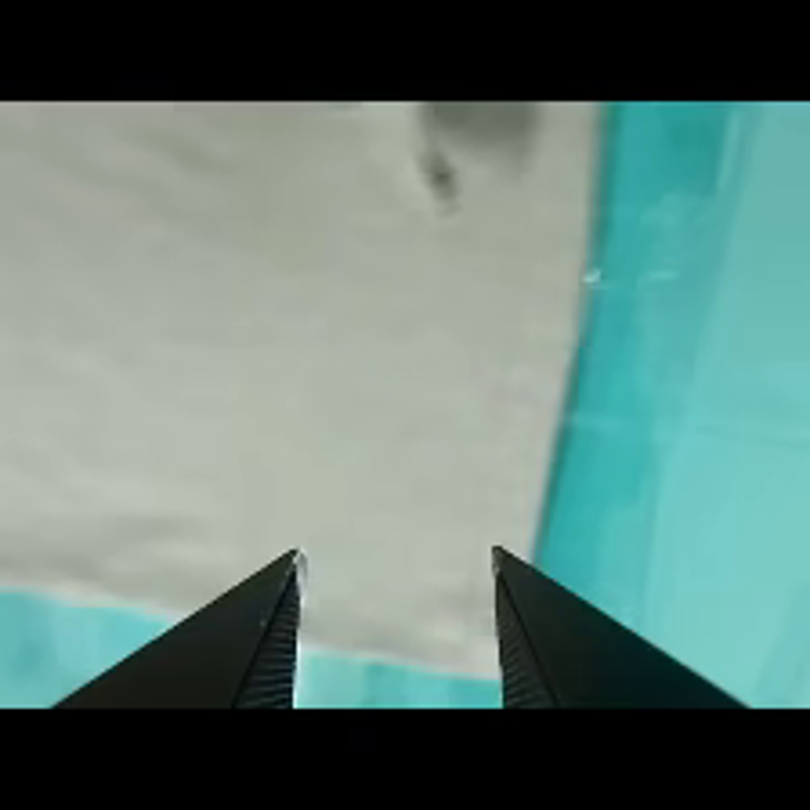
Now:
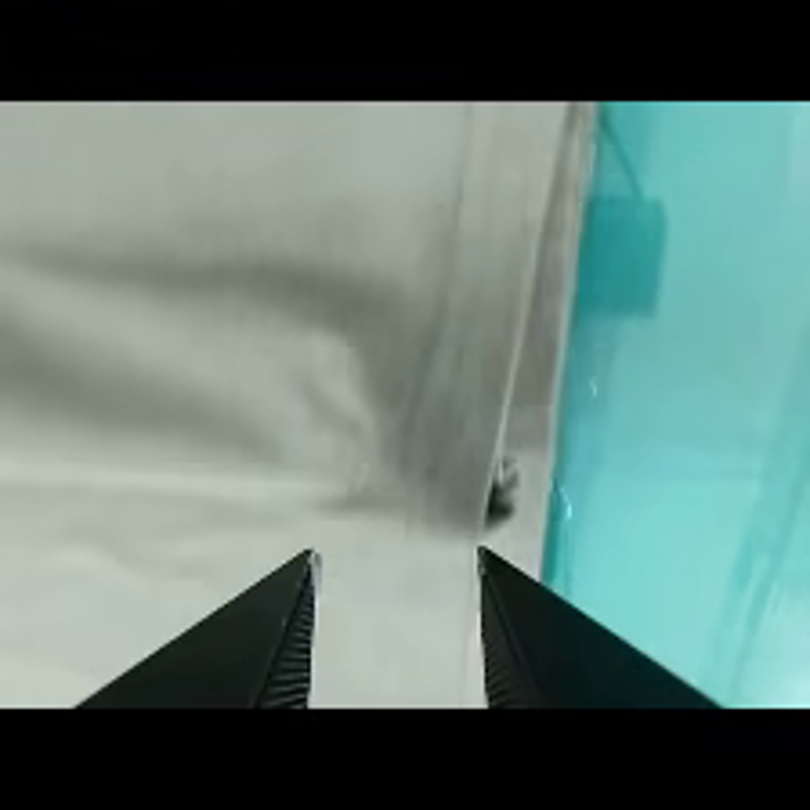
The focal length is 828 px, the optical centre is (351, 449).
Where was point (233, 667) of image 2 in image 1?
on the gripper
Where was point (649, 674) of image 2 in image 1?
on the gripper
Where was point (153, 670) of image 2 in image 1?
on the gripper
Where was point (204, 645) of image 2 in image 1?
on the gripper
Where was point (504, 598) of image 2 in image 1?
on the gripper
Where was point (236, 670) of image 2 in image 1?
on the gripper
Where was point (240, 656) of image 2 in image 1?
on the gripper
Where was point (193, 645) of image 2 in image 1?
on the gripper
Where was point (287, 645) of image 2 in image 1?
on the gripper
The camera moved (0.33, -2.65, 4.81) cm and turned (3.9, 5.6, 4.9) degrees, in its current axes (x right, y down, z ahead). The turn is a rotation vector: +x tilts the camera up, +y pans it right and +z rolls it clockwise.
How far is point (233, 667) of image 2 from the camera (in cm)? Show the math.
In image 1: it moves with the camera, so can't triangulate
Depth ≈ 11.3 cm
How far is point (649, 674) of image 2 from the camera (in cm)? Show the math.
In image 1: it moves with the camera, so can't triangulate
Depth ≈ 11.2 cm
